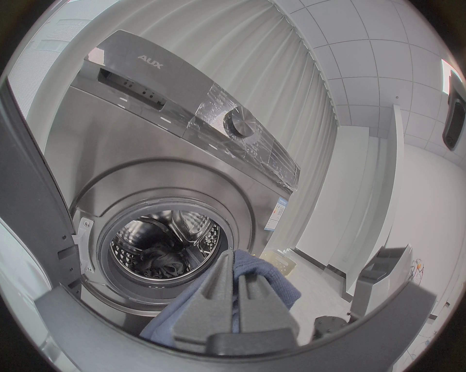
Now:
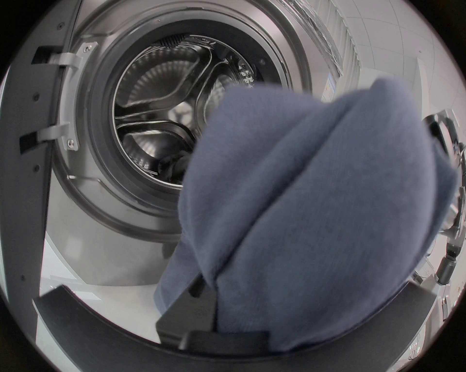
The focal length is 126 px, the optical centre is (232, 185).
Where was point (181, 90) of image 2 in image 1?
hidden
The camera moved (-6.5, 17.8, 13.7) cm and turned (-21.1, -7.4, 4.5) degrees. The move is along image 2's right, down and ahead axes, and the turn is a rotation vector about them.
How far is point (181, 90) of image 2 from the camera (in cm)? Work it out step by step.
Same point in image 1: hidden, so can't triangulate
Estimated depth ≈ 31.7 cm
